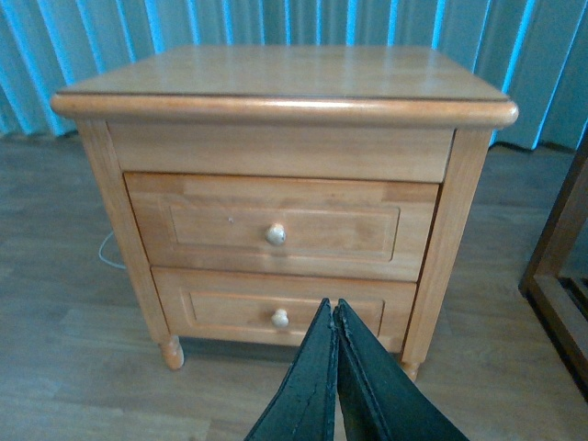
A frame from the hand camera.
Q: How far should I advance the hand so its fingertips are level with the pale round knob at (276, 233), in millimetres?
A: Close to 309 millimetres.
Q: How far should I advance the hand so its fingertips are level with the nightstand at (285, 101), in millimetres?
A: Close to 301 millimetres.
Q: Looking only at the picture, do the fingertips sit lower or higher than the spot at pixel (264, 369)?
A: In the picture, the fingertips appear higher than the spot at pixel (264, 369).
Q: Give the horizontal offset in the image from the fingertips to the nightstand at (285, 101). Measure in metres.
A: Maybe 0.02 metres to the left.
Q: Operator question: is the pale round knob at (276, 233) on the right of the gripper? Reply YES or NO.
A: NO.
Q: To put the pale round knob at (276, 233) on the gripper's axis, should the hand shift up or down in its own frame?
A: Shift down.
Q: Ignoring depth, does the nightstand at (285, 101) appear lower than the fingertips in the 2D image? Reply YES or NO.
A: NO.
